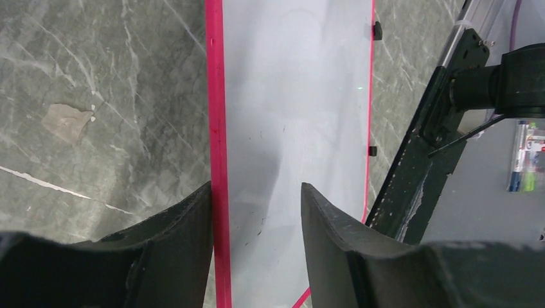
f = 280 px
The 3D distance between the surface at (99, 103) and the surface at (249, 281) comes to 21.1 centimetres.
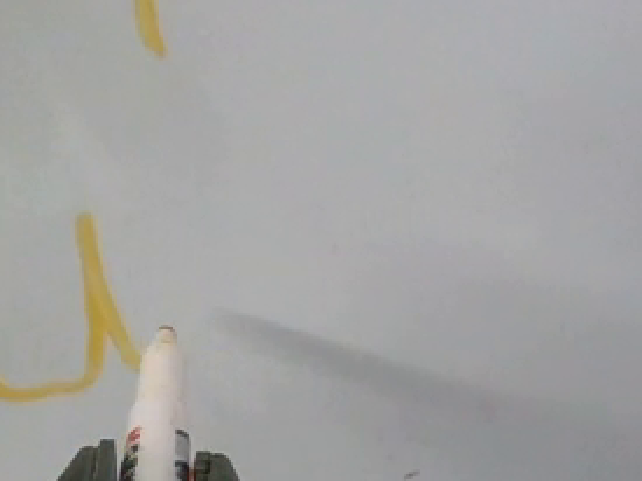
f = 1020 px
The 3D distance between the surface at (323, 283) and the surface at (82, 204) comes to 5.5 centimetres.
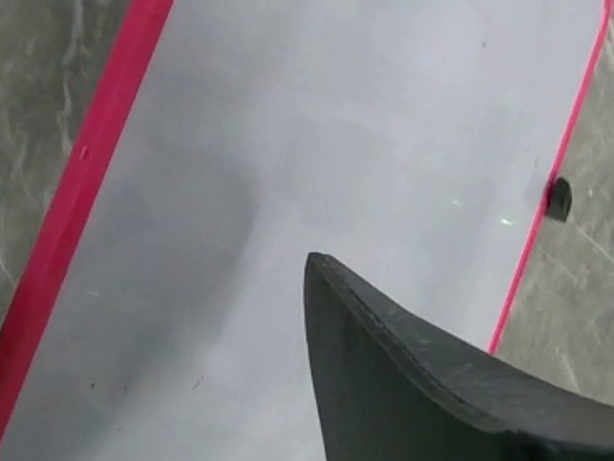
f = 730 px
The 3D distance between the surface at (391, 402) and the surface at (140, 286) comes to 7.5 centimetres.
